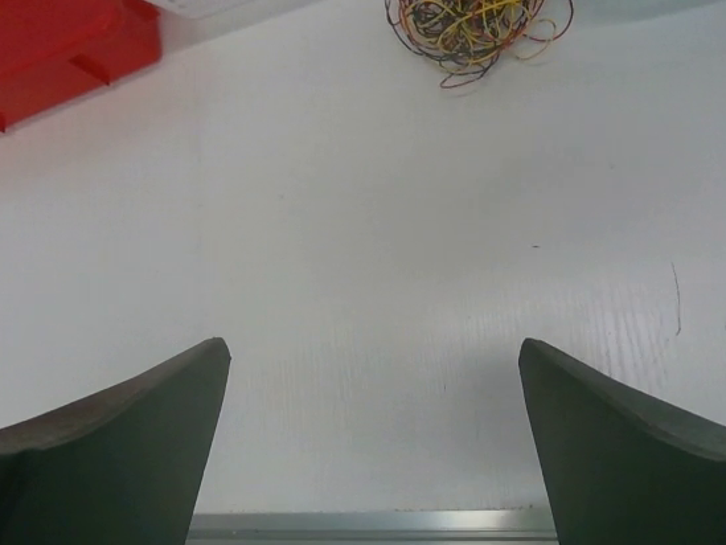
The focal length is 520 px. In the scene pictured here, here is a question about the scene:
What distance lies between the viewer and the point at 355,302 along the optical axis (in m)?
0.423

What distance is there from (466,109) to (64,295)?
0.428 m

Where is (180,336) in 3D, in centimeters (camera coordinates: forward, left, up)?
(47.4, 16.5, -5.8)

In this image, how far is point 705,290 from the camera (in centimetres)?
33.9

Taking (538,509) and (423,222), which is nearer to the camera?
(538,509)

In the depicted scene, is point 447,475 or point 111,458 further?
point 447,475

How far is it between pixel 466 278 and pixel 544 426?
271 mm

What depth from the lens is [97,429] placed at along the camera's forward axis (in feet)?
0.269

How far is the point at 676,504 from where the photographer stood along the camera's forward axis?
2.75 inches

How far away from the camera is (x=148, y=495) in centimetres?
10.0

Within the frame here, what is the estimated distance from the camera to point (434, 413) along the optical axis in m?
0.391

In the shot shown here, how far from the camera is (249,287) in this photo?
0.458 m

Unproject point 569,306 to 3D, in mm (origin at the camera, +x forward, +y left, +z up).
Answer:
(367, -149, -24)

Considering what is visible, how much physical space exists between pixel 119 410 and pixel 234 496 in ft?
1.278

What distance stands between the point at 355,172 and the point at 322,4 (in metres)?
0.163

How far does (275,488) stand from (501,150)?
327 mm

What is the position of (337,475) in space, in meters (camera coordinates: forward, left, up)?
(0.410, 0.019, -0.162)

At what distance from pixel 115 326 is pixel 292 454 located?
0.714ft

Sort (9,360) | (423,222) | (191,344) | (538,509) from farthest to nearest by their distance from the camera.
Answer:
(9,360), (191,344), (423,222), (538,509)

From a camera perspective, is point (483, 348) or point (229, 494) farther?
point (229, 494)

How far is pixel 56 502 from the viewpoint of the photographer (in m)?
0.071

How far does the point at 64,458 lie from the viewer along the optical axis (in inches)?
2.88

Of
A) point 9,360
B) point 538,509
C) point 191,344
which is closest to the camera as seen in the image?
point 538,509
